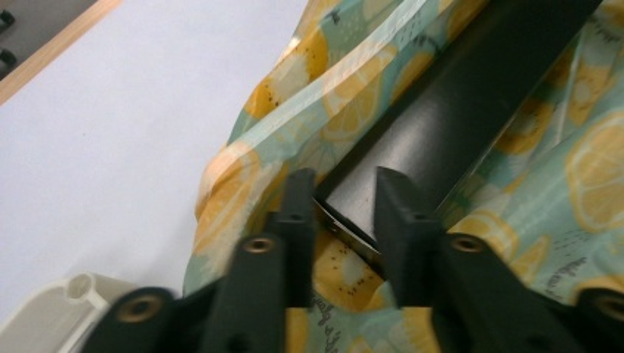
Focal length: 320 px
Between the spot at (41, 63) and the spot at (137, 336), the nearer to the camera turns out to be the spot at (137, 336).
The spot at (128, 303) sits 6 cm from the camera.
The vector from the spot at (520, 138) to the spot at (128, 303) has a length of 21 cm.
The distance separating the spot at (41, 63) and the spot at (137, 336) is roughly 42 cm.
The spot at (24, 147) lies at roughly 28 cm from the camera.
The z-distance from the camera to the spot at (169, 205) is 22 cm.
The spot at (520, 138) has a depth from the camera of 19 cm.
